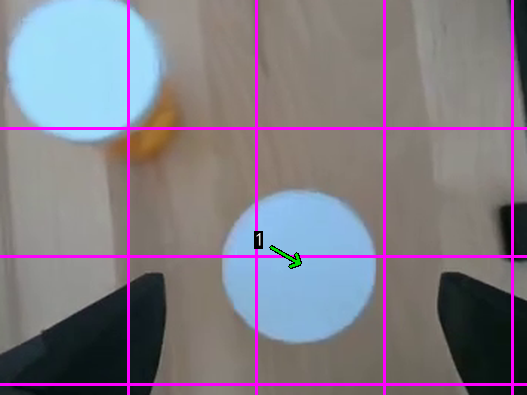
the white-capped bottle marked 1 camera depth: 5.5 inches.
